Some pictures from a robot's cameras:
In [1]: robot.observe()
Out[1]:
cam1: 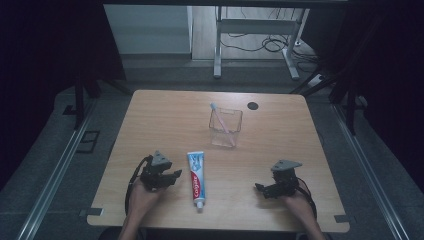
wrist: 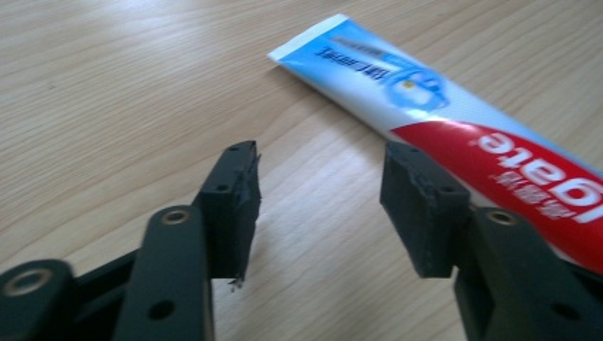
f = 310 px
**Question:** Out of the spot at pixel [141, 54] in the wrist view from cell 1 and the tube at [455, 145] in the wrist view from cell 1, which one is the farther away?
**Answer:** The spot at pixel [141, 54] in the wrist view from cell 1.

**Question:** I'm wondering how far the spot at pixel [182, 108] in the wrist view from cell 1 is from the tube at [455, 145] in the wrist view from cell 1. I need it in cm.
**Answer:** 13.3 cm.

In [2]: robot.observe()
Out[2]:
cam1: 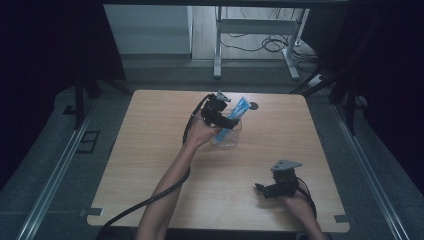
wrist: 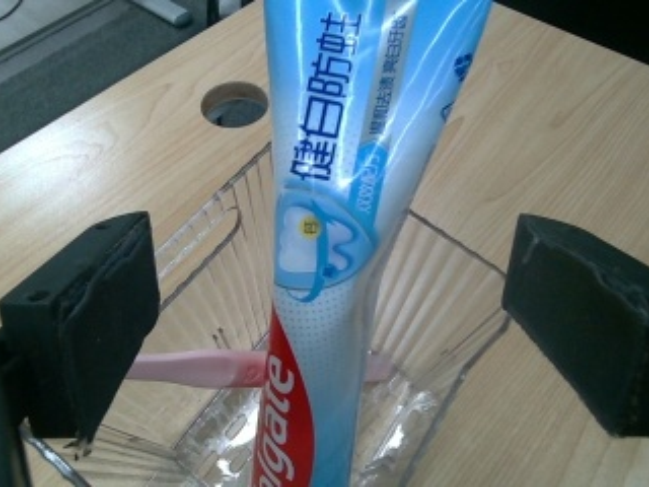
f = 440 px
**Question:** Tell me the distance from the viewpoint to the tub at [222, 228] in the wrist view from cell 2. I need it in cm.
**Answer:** 14.1 cm.

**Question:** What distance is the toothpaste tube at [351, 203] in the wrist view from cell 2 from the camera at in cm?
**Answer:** 10.9 cm.

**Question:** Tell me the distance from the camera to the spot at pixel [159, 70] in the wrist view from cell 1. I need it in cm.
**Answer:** 17.2 cm.

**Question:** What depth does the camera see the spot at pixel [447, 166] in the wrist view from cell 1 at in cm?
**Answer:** 13.3 cm.

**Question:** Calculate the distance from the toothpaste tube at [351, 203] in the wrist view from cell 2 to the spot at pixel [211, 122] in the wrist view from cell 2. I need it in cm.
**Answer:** 23.8 cm.

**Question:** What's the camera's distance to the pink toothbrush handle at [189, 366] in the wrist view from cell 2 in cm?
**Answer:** 12.8 cm.

